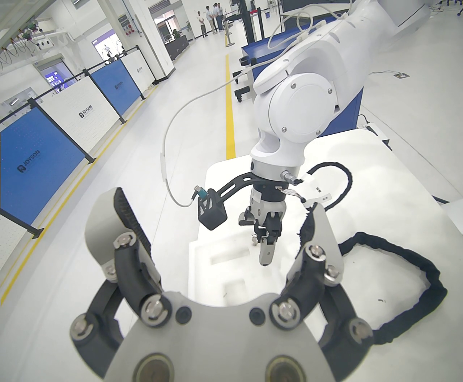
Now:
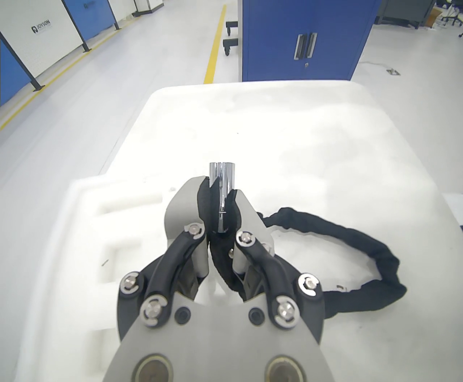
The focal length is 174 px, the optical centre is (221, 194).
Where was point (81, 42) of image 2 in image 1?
[118, 116]
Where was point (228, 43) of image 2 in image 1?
[239, 93]
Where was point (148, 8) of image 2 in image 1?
[164, 75]
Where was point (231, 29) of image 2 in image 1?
[238, 78]
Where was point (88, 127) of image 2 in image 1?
[141, 187]
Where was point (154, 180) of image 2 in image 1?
[238, 239]
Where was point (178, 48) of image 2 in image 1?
[197, 105]
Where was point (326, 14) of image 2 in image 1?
hidden
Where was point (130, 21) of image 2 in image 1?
[151, 90]
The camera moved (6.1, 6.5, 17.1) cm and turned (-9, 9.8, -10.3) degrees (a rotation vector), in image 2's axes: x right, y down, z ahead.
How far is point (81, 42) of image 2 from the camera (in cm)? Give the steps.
In image 1: (118, 116)
Lens distortion: too large to triangulate
Depth by eye ≈ 279.9 cm
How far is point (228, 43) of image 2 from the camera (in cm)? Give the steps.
In image 1: (239, 93)
Lens distortion: too large to triangulate
Depth by eye ≈ 203.7 cm
